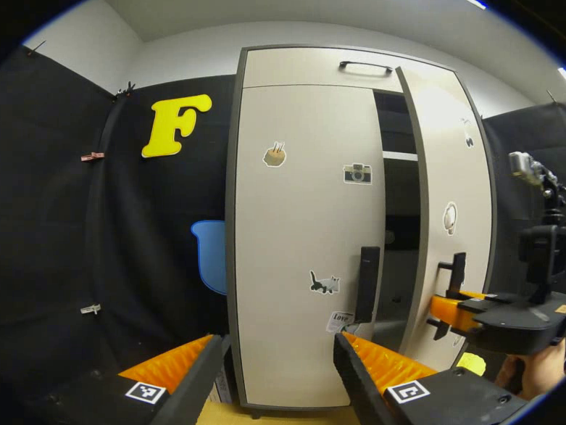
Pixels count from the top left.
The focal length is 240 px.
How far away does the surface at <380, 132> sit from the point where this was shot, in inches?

About 15 in.

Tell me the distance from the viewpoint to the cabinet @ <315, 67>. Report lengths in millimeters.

Approximately 402 mm.

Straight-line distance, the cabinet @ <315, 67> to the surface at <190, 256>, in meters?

Estimated: 0.80 m.

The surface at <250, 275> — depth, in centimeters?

I'd estimate 39 cm.

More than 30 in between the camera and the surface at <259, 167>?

No

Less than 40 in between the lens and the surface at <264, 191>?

Yes

